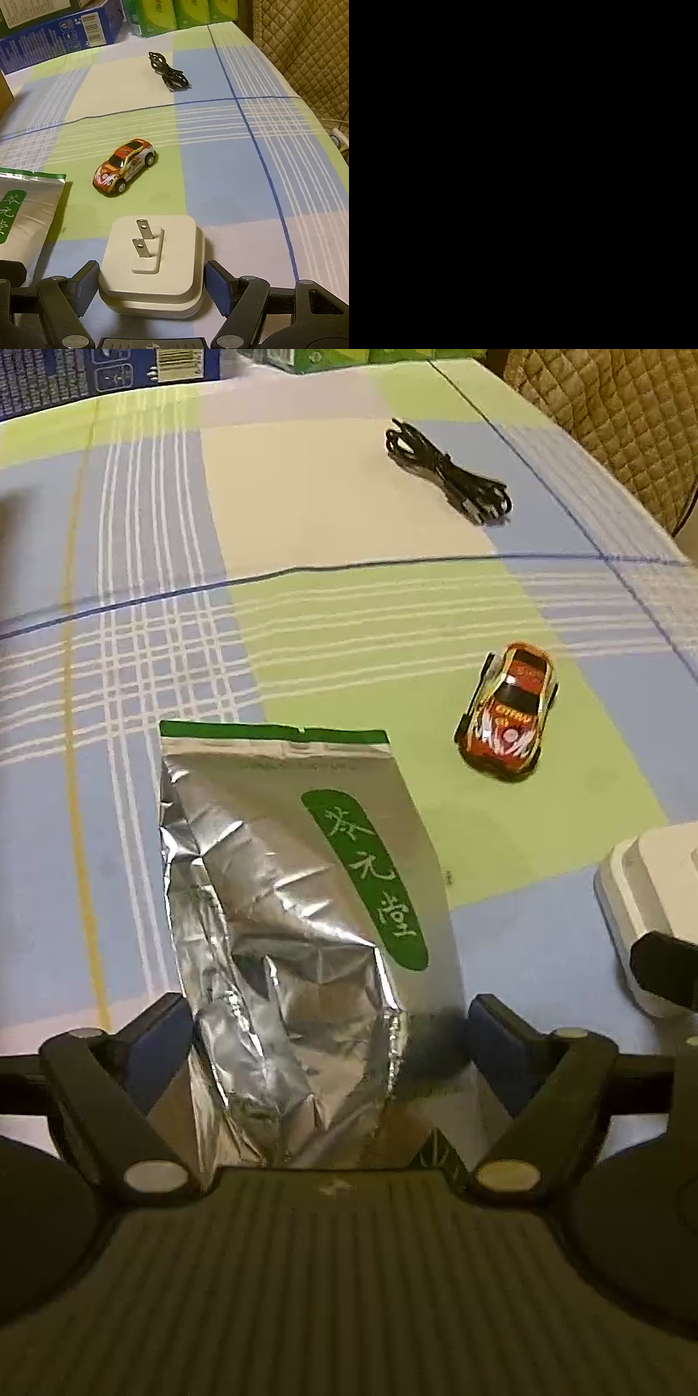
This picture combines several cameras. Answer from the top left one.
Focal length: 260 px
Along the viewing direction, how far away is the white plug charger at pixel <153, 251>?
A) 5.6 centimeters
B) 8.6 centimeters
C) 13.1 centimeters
C) 13.1 centimeters
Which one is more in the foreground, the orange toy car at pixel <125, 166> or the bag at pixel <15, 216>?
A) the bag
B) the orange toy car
A) the bag
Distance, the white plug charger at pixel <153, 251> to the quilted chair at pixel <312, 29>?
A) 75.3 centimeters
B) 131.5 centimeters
A) 75.3 centimeters
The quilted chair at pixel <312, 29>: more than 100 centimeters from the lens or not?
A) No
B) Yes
A) No
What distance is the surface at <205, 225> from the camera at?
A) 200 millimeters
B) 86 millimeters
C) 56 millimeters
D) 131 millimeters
A) 200 millimeters
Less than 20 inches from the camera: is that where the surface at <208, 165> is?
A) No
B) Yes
B) Yes
